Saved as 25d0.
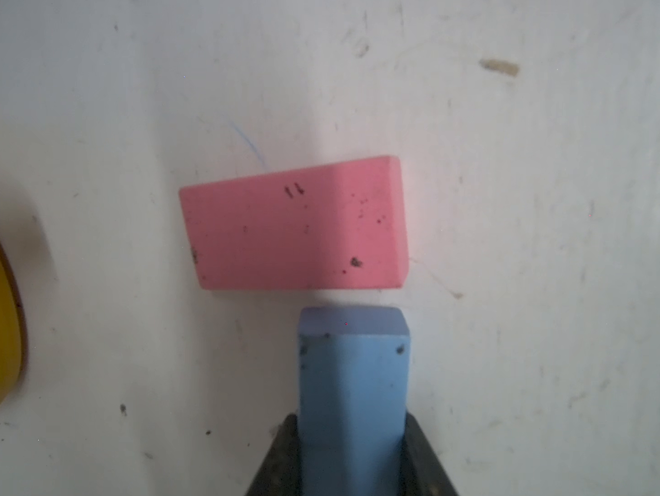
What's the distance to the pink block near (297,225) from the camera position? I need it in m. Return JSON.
{"value_m": 0.076}

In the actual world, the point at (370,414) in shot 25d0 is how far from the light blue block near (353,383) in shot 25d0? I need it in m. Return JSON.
{"value_m": 0.009}

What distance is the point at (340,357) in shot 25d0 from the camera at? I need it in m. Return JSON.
{"value_m": 0.077}

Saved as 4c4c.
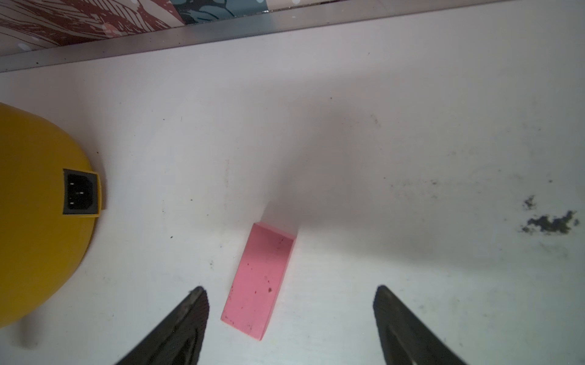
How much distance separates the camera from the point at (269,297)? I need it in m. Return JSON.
{"value_m": 0.128}

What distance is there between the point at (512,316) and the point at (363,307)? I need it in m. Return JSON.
{"value_m": 0.081}

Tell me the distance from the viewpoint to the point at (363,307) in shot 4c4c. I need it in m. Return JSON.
{"value_m": 0.130}

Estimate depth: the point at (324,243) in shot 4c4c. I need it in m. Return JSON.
{"value_m": 0.139}

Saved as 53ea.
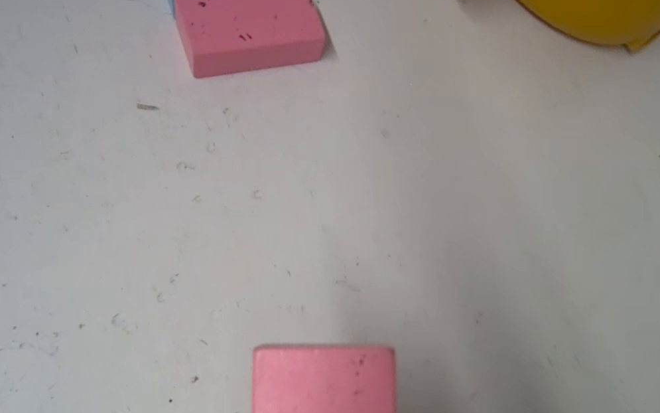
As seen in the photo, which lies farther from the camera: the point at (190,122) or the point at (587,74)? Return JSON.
{"value": "point at (587,74)"}

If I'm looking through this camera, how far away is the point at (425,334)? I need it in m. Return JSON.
{"value_m": 0.186}

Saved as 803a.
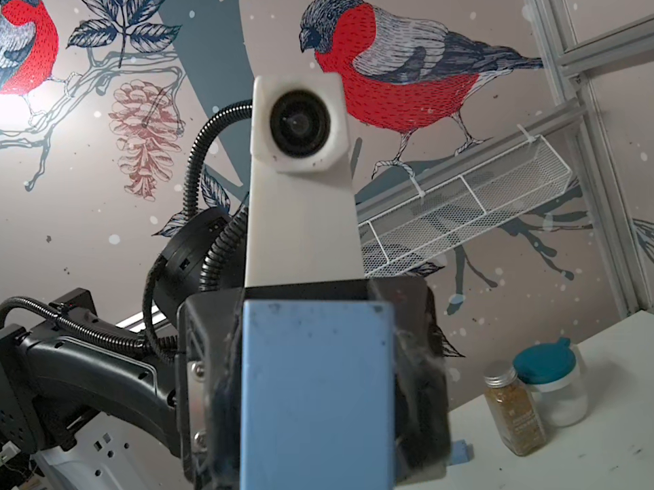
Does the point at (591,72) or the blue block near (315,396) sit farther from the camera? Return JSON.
{"value": "point at (591,72)"}

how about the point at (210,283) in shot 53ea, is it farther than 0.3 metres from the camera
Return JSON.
{"value": false}

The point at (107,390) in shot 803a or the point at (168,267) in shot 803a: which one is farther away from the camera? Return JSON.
{"value": "point at (107,390) in shot 803a"}

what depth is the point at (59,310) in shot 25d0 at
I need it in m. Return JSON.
{"value_m": 0.147}

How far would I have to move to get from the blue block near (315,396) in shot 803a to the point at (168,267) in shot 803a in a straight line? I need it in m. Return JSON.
{"value_m": 0.196}

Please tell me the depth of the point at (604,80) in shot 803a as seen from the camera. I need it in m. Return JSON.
{"value_m": 0.726}

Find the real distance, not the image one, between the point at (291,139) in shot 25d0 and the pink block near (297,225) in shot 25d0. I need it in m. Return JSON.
{"value_m": 0.026}

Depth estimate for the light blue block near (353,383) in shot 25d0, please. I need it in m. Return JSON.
{"value_m": 0.078}

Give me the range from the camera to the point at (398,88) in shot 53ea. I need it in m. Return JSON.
{"value_m": 0.233}

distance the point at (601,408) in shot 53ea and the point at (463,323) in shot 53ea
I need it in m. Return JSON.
{"value_m": 0.075}

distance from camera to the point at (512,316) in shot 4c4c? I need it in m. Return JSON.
{"value_m": 0.117}

